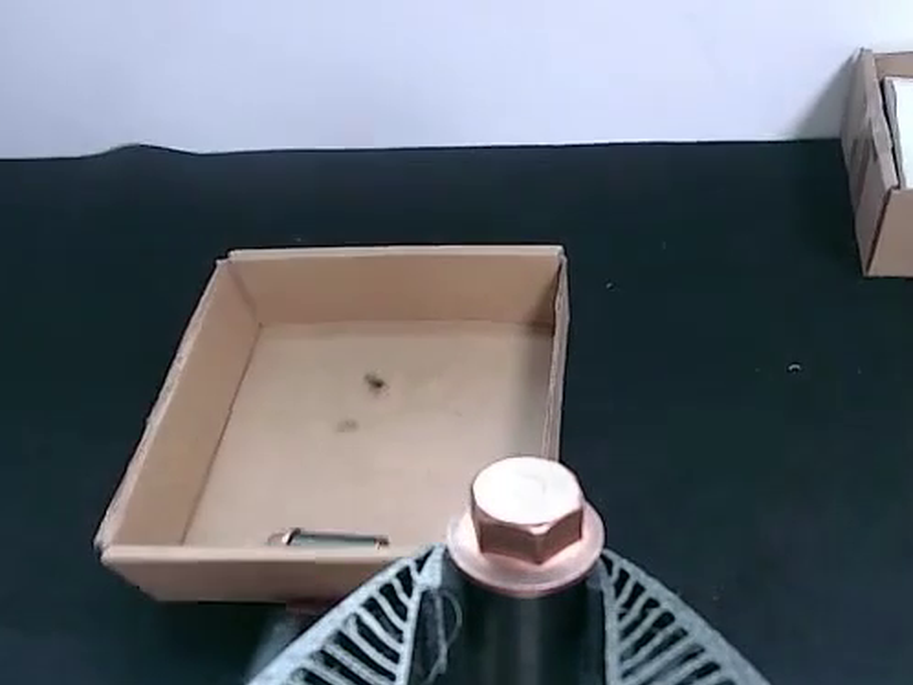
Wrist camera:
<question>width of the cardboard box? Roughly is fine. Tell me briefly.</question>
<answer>Maybe 7 inches.</answer>
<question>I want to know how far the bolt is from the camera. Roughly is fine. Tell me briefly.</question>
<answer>About 4 inches from the camera.</answer>
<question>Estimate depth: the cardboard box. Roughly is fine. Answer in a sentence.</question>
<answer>Its depth is about 14 inches.</answer>
